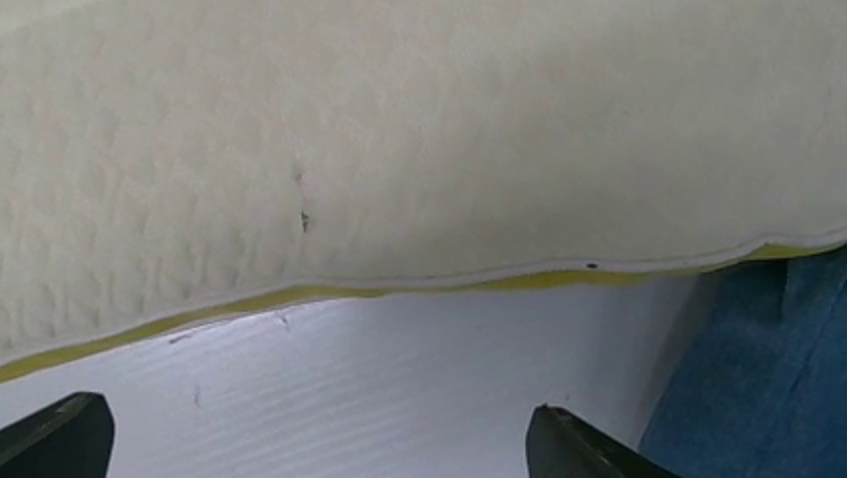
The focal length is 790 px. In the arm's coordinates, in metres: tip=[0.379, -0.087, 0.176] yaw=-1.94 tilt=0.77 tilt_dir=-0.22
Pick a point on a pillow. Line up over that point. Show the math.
Pillow: at (306, 61)
Where the gripper would land: (388, 321)
Gap right in the picture ≈ -0.015 m
Gap up in the picture ≈ 0.079 m
Picture right, in the arm's axes = (cos(yaw), sin(yaw)) = (cos(-1.94), sin(-1.94)) = (-0.361, -0.933)
Picture up, in the arm's axes = (-sin(yaw), cos(yaw)) = (0.933, -0.361)
Move = gap right × picture right + gap up × picture up = -0.015 × (-0.361, -0.933) + 0.079 × (0.933, -0.361) = (0.079, -0.015) m
Target = tip + move = (0.379, -0.087) + (0.079, -0.015) = (0.458, -0.102) m
Length of the move = √(0.079² + (-0.015)²) = 0.080 m
Already lined up (within 0.02 m)? 0.080 ≥ 0.02, so no
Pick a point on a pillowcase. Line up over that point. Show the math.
Pillowcase: at (844, 403)
Where the gripper would land: (388, 321)
Gap right in the picture ≈ 0.149 m
Gap up in the picture ≈ -0.017 m
Picture right, in the arm's axes = (cos(yaw), sin(yaw)) = (cos(-1.94), sin(-1.94)) = (-0.361, -0.933)
Picture up, in the arm's axes = (-sin(yaw), cos(yaw)) = (0.933, -0.361)
Move = gap right × picture right + gap up × picture up = 0.149 × (-0.361, -0.933) + (-0.017) × (0.933, -0.361) = (-0.070, -0.133) m
Target = tip + move = (0.379, -0.087) + (-0.070, -0.133) = (0.309, -0.220) m
Length of the move = √((-0.070)² + (-0.133)²) = 0.150 m
Already lined up (within 0.02 m)? 0.150 ≥ 0.02, so no
